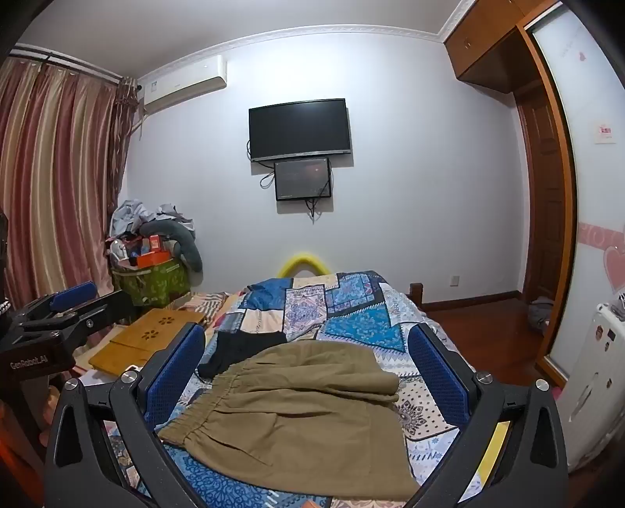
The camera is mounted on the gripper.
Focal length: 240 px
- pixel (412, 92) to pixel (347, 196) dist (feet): 3.5
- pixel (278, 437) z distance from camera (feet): 0.9
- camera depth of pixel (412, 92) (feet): 4.8
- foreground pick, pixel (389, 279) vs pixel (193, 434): pixel (193, 434)
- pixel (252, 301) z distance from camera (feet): 3.3
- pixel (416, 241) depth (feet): 5.7
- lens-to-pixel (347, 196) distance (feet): 5.6
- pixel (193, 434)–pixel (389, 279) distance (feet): 5.8
